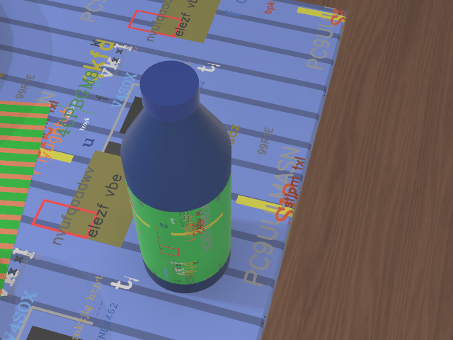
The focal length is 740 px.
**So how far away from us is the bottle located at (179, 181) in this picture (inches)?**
15.7

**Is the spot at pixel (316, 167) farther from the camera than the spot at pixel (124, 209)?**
Yes.

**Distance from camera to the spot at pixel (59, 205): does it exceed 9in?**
Yes.

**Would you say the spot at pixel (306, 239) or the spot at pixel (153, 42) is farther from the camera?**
spot at pixel (306, 239)

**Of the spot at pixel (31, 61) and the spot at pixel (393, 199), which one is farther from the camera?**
spot at pixel (393, 199)

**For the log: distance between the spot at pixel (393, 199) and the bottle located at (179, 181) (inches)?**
48.2

